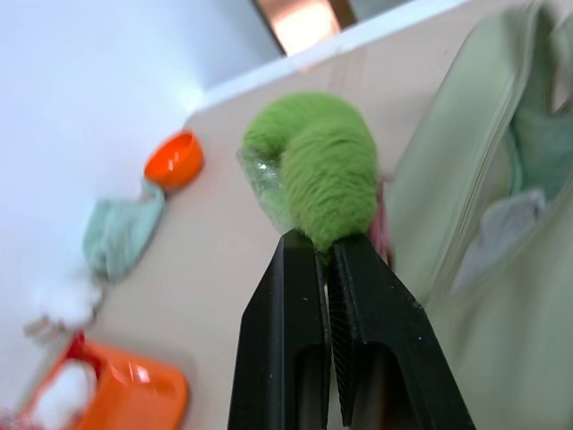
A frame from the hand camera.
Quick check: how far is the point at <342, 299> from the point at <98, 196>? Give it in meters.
0.639 meters
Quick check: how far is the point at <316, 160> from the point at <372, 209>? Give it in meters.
0.017 meters
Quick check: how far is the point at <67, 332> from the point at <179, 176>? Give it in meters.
0.282 meters
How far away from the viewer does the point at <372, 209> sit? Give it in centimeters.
8.2 centimeters
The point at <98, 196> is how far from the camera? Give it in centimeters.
60.7 centimeters
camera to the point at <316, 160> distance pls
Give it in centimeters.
8.3 centimeters
